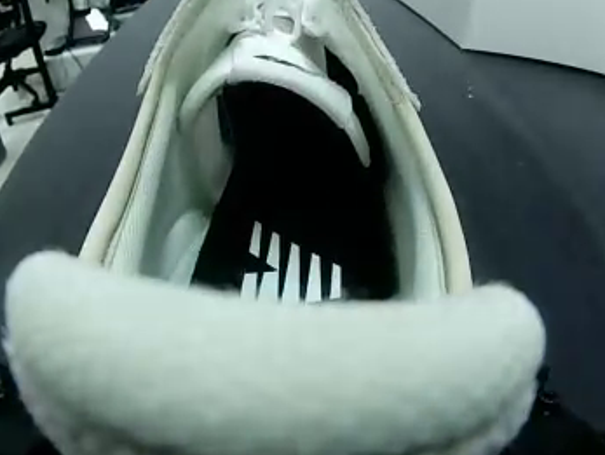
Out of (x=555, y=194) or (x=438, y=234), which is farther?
(x=555, y=194)

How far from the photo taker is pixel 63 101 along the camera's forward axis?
0.819 ft

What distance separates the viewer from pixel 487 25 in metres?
0.330

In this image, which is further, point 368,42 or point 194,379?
point 368,42

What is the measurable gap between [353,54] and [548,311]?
14.5 cm

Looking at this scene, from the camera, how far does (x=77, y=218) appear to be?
0.552 feet

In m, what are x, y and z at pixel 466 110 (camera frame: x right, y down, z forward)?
(0.129, -0.089, 0.258)

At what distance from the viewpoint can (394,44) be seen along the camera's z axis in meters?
0.343

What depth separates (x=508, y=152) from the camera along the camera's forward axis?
0.225m

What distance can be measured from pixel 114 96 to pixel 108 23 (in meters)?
1.741

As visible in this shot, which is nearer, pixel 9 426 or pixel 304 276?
pixel 9 426

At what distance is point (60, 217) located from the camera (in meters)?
0.168

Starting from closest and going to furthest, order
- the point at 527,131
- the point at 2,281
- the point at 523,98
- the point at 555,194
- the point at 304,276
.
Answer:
the point at 304,276, the point at 2,281, the point at 555,194, the point at 527,131, the point at 523,98

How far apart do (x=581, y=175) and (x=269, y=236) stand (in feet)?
0.793

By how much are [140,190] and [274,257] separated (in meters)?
0.052

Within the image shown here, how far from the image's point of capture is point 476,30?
0.336 m

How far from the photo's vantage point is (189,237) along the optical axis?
4.55 inches

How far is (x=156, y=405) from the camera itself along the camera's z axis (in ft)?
0.137

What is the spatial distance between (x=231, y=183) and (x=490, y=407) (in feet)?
0.381

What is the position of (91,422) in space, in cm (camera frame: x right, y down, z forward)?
(-3.0, 2.9, 4.2)

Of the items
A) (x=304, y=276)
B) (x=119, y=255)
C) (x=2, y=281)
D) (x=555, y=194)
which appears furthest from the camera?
(x=555, y=194)

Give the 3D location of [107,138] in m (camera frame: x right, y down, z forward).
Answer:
(-0.129, -0.058, 0.215)

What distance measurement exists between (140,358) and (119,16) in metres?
2.354
